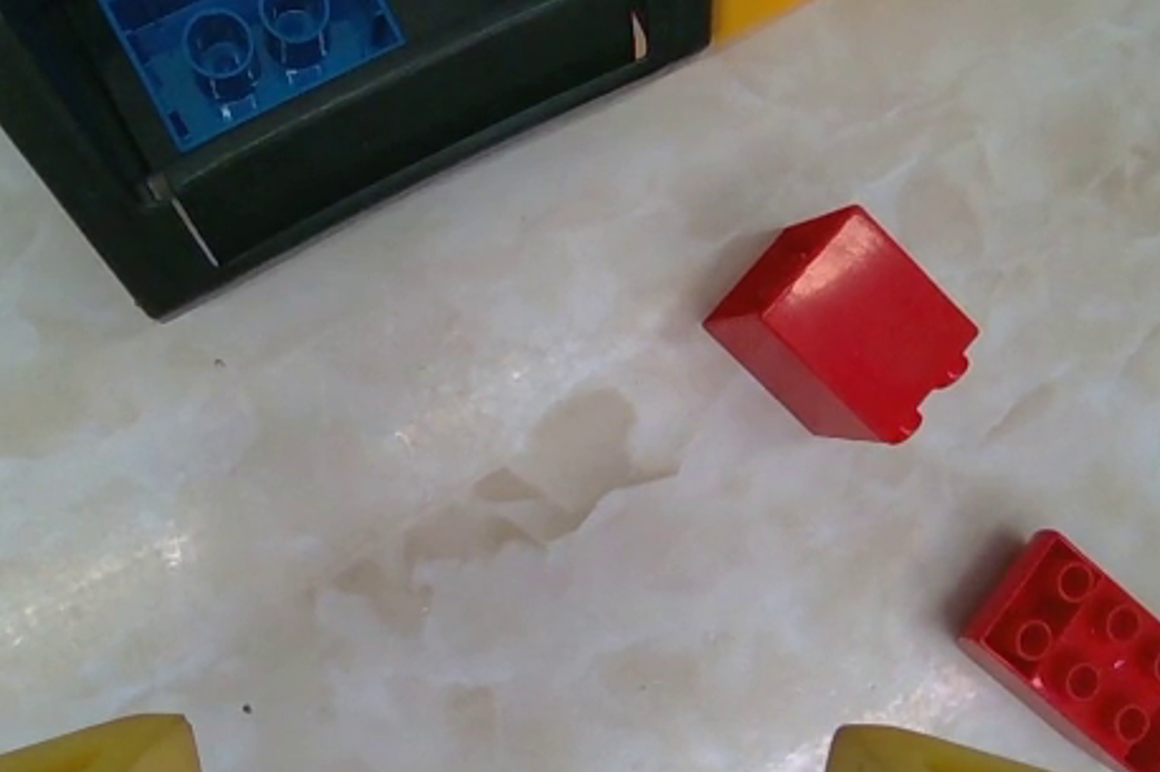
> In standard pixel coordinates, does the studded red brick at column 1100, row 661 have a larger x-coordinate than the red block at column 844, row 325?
yes
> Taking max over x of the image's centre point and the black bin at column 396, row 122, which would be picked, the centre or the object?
the centre
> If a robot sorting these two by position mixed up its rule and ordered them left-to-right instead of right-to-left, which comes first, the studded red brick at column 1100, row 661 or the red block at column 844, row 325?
the red block
